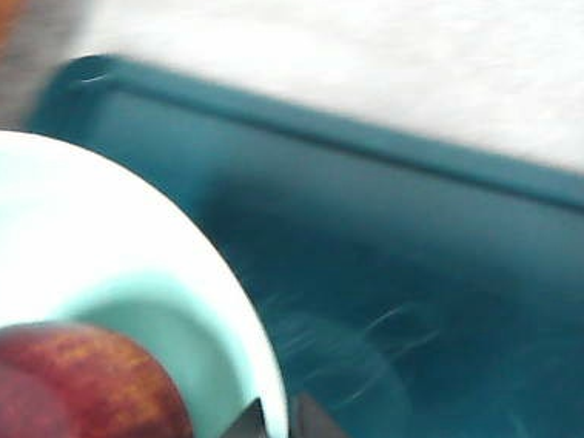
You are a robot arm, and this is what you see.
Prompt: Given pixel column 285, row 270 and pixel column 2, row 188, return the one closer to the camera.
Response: Pixel column 2, row 188.

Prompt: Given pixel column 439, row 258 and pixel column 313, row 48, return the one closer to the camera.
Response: Pixel column 439, row 258.

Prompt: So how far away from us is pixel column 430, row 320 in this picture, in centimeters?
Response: 22.9 cm.

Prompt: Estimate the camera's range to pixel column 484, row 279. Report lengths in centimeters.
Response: 22.9 cm.

